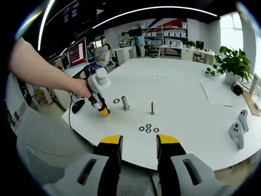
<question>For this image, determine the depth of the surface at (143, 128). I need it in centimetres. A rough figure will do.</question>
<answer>Its depth is about 30 centimetres.</answer>
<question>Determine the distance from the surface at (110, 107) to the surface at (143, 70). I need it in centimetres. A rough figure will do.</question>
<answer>Straight line: 50 centimetres.</answer>
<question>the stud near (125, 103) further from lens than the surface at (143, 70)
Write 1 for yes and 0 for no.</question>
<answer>0</answer>
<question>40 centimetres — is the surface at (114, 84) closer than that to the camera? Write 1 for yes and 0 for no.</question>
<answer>0</answer>
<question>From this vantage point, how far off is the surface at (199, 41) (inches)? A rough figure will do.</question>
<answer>Roughly 88 inches.</answer>
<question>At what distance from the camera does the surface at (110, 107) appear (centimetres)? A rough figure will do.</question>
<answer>About 42 centimetres from the camera.</answer>
